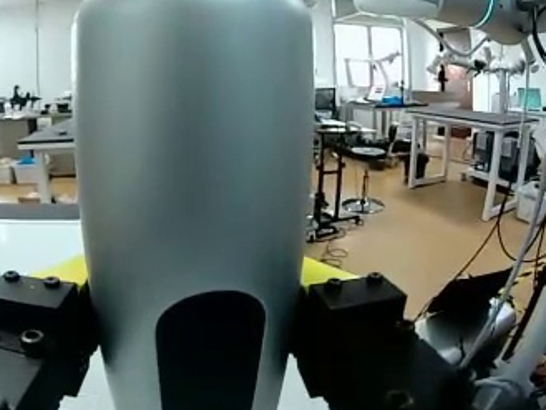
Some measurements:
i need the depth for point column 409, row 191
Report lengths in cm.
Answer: 329.5cm
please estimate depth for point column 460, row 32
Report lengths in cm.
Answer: 505.4cm
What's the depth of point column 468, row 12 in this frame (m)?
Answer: 0.461m
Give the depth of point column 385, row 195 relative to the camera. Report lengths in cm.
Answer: 323.9cm
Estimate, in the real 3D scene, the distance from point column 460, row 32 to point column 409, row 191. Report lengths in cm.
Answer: 385.0cm
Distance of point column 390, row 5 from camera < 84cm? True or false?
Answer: true
